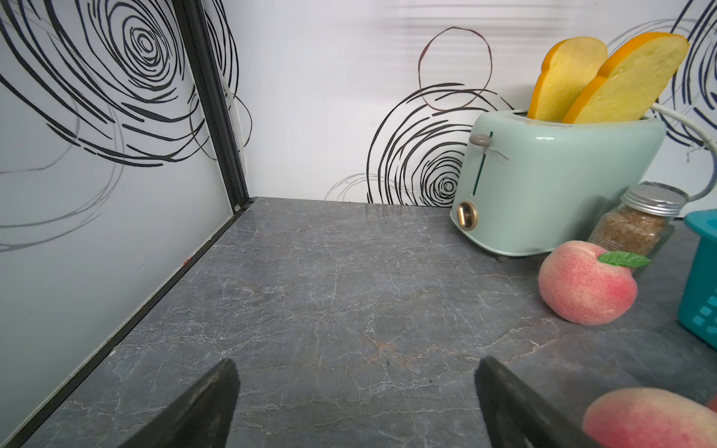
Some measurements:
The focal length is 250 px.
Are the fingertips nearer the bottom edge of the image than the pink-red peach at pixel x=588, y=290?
Yes.
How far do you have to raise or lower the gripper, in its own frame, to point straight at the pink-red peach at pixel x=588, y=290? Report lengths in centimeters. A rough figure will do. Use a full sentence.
For the arm to point straight at the pink-red peach at pixel x=588, y=290, its up/down shift in the gripper's own frame is 7 centimeters down.
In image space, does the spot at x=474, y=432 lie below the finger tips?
Yes.
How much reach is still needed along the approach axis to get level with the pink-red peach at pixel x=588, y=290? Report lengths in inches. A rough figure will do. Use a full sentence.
Along the tool axis, the pink-red peach at pixel x=588, y=290 sits beyond the tool tip by 5 inches.
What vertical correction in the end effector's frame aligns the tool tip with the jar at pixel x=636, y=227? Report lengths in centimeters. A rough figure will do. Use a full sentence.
In the end effector's frame, the vertical correction needed to align with the jar at pixel x=636, y=227 is 3 centimeters down.
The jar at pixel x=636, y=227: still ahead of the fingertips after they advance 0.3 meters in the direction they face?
no
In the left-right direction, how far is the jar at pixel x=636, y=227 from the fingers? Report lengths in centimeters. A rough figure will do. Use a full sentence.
The sideways correction needed to align the end effector with the jar at pixel x=636, y=227 is 29 centimeters to the right.
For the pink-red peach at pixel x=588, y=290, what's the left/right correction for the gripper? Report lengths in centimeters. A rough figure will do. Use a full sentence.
The sideways correction needed to align the end effector with the pink-red peach at pixel x=588, y=290 is 22 centimeters to the right.
